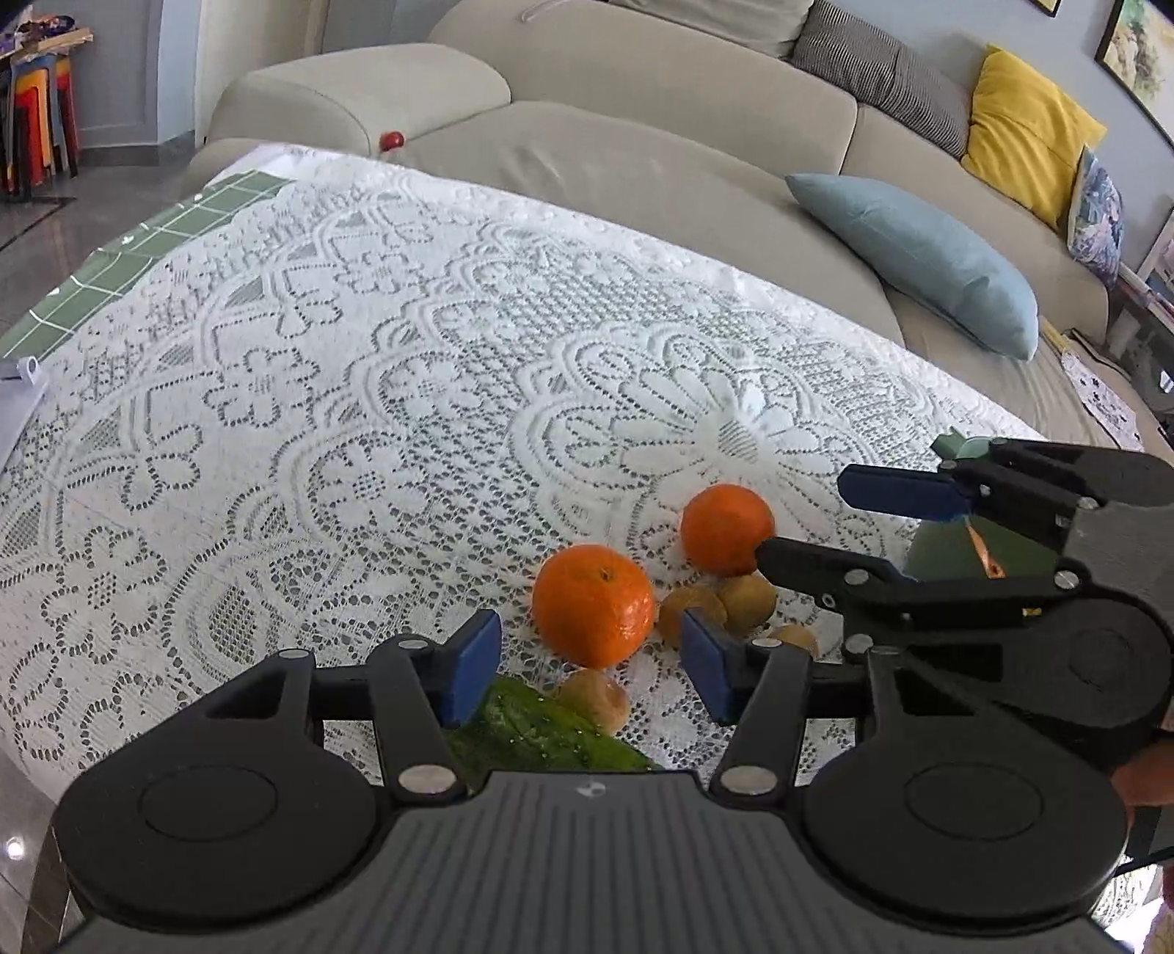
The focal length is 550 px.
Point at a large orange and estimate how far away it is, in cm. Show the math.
Position in the image: (593, 607)
Edge pixels: (540, 571), (643, 640)
Size in the image = √((643 − 540)² + (640 − 571)²) = 124 px
Actual size ≈ 4.5 cm
Distance = focal length × actual size ÷ size in the image = 550 × 4.5 ÷ 124 = 20.0 cm
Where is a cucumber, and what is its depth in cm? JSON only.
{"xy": [519, 730], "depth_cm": 14.7}
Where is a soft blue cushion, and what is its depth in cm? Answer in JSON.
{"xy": [910, 243], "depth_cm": 62.8}
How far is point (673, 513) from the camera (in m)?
0.272
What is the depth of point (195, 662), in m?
0.159
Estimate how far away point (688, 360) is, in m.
0.370
